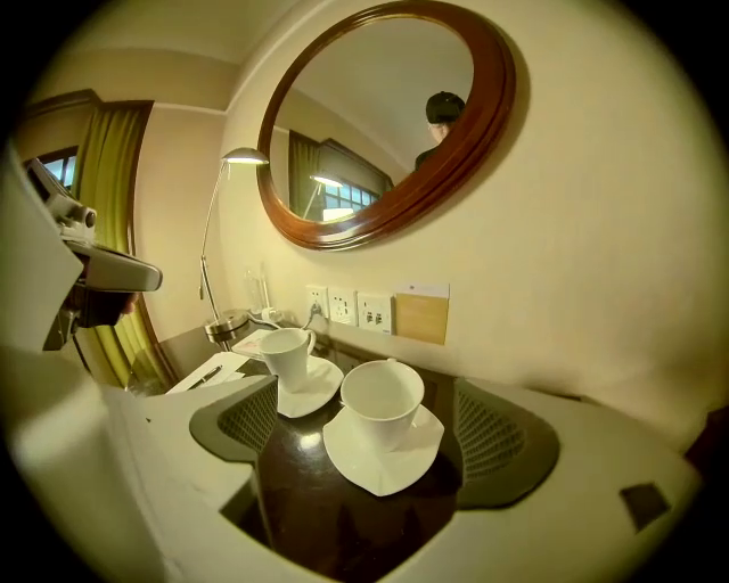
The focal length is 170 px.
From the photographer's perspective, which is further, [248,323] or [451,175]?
[248,323]

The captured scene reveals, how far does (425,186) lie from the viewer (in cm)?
23.4

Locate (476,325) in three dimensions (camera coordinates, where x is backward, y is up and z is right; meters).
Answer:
(-0.261, -0.051, 0.188)

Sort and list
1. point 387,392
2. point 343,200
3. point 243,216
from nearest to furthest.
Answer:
1. point 387,392
2. point 343,200
3. point 243,216

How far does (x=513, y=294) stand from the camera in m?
0.218

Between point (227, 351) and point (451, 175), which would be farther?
point (227, 351)

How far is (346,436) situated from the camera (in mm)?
187

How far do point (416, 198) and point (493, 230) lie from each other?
0.426 feet

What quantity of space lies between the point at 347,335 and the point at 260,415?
0.374 meters

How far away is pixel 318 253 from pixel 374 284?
0.606 ft

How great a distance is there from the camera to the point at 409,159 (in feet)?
0.794

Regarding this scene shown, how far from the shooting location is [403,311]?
0.335 meters

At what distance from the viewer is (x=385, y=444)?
15.3 centimetres

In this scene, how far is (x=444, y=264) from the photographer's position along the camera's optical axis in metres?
0.271

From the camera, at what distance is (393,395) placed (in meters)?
0.192

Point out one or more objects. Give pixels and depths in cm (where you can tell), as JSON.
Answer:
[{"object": "white saucer", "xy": [385, 464]}, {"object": "cup", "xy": [383, 396], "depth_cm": 19.5}]

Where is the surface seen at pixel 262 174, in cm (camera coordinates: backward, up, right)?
(-48.8, 43.6, -37.5)

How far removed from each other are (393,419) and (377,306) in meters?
0.248
